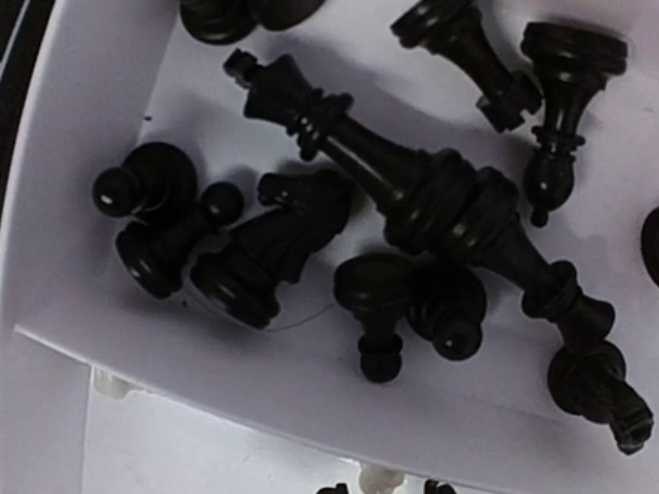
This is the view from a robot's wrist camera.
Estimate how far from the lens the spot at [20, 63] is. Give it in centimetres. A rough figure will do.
8 centimetres
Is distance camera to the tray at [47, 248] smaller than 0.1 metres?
Yes
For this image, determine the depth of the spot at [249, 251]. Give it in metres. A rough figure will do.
0.09 metres
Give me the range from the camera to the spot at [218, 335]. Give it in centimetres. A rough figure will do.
9 centimetres
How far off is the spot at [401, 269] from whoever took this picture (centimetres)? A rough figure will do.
9 centimetres
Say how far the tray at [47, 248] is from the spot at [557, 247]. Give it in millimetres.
94 millimetres
